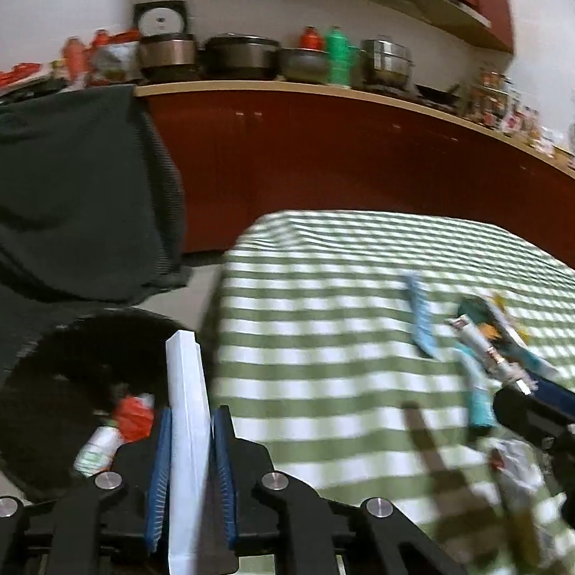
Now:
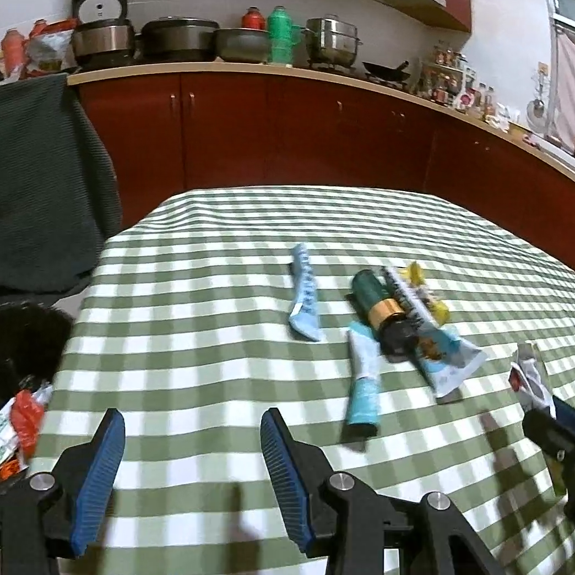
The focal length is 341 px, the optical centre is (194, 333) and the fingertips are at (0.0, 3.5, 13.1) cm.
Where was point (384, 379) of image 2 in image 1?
[487, 392]
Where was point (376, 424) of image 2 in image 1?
[492, 427]
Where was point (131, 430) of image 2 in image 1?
[302, 435]
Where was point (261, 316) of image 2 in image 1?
[391, 335]
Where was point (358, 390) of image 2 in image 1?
[475, 401]
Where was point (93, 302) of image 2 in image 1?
[234, 313]
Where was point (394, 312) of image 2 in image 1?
[492, 335]
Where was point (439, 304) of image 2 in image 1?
[522, 329]
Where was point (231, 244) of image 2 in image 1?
[345, 267]
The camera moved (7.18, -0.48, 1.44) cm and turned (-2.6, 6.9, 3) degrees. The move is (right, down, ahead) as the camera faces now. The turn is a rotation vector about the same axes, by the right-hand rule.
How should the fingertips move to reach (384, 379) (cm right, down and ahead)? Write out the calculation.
Same point in image 1: (487, 392)
Lens distortion: too large to triangulate
Estimated depth ≈ 18.3 cm
Right of the camera ≈ 11.6 cm
Down from the camera ≈ 2.8 cm
Offset = (right, down, depth) - fingertips = (11.6, 2.8, 18.3) - (0.0, 3.5, 13.1) = (11.6, -0.7, 5.2) cm
Between the fingers? no
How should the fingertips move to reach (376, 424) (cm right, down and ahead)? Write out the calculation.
Same point in image 1: (492, 427)
Lens distortion: too large to triangulate
Estimated depth ≈ 14.7 cm
Right of the camera ≈ 9.1 cm
Down from the camera ≈ 4.5 cm
Offset = (right, down, depth) - fingertips = (9.1, 4.5, 14.7) - (0.0, 3.5, 13.1) = (9.1, 1.0, 1.6) cm
Between the fingers? no
